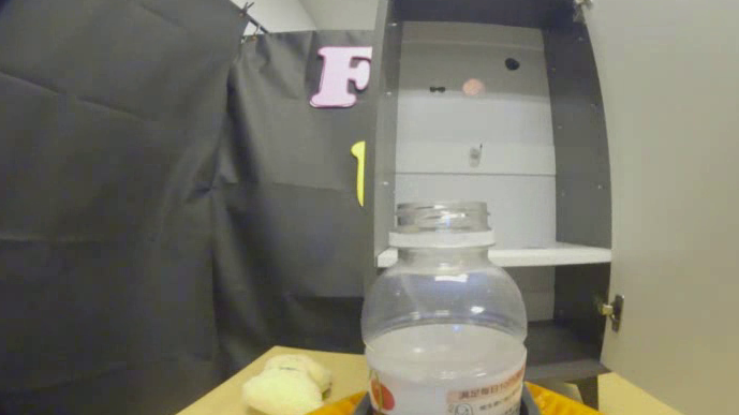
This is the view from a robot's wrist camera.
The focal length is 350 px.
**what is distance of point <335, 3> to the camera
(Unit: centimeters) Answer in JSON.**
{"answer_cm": 256.4}

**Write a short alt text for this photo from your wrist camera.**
Open clear bottle before an open cabinet

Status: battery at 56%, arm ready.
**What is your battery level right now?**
56%

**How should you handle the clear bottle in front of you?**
Keep it upright and grip it gently, since it has no cap and could spill.

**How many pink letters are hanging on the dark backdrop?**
There is one pink letter on the dark backdrop.

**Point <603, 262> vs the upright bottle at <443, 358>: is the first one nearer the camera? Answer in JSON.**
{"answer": false}

